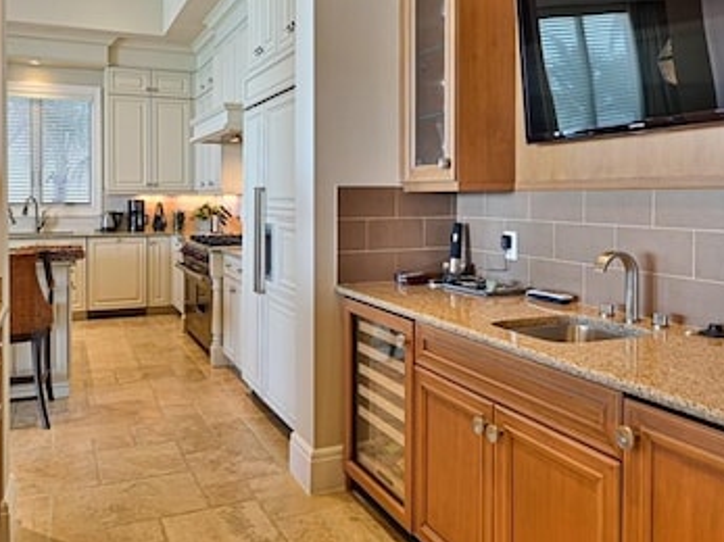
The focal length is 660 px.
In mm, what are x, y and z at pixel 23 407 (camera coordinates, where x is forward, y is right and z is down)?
(4151, -2115, 843)

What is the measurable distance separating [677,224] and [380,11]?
1.60m

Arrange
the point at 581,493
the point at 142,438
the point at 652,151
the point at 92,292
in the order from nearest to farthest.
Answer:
1. the point at 581,493
2. the point at 652,151
3. the point at 142,438
4. the point at 92,292

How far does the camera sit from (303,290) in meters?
3.06

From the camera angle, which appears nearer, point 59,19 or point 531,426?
point 531,426

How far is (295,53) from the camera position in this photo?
10.3ft

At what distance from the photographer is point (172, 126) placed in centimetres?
723

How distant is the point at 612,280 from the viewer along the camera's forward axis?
2396 millimetres

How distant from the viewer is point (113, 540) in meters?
2.62

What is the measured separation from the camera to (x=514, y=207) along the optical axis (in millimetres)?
2845

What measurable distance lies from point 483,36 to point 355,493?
2.04 metres

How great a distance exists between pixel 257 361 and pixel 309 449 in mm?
1041

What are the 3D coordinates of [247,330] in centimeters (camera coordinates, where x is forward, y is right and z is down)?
(422, -73, 37)

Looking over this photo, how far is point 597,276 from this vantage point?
2456 millimetres

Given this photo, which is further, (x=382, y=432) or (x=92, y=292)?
(x=92, y=292)

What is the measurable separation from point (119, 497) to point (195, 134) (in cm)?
379

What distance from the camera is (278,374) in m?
3.62

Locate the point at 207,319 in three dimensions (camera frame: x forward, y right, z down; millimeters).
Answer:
(5253, -1229, 375)

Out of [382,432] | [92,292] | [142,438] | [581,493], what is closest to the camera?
[581,493]

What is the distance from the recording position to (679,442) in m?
1.43

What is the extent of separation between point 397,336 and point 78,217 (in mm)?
5638

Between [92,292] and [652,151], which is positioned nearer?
[652,151]

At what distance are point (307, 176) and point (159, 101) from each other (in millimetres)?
4891
